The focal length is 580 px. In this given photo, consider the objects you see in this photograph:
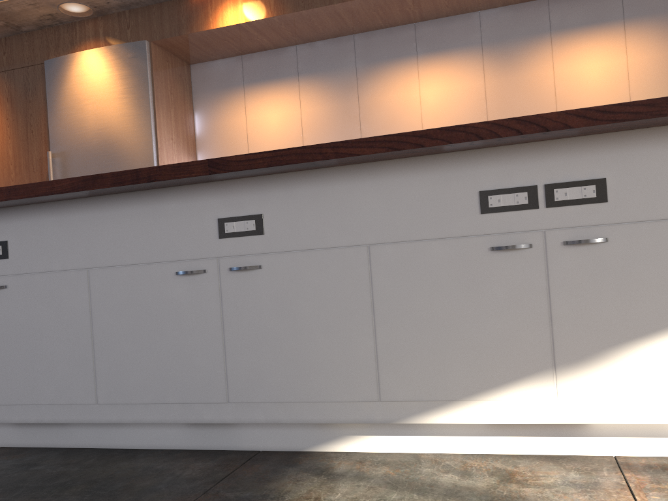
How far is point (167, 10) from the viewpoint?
4.37 metres

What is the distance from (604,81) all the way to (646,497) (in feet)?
11.2

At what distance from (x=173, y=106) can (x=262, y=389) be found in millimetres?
3429

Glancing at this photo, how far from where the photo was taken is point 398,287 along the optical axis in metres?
1.76

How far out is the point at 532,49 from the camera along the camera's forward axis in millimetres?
4185

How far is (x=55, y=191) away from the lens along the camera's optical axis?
1946mm

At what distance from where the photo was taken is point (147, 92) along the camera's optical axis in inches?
172

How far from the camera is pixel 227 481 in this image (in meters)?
1.67

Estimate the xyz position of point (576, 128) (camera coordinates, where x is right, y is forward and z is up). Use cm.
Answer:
(57, 151, 35)

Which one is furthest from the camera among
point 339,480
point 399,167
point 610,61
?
point 610,61

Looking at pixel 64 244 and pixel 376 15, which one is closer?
pixel 64 244

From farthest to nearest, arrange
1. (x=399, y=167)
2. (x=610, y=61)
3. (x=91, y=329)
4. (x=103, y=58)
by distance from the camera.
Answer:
(x=103, y=58)
(x=610, y=61)
(x=91, y=329)
(x=399, y=167)

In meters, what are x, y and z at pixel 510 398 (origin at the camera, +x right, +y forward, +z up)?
(0.44, 1.67, -0.39)

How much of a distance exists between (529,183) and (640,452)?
32.4 inches

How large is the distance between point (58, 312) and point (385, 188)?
1.28 metres

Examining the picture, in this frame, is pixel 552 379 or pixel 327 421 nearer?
pixel 552 379

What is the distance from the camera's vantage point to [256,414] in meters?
1.89

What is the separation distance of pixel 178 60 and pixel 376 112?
172 cm

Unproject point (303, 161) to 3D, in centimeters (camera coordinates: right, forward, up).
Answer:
(-16, 171, 30)

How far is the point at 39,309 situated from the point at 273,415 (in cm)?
98

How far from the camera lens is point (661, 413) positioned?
157 cm

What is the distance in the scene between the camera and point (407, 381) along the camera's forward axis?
5.74ft
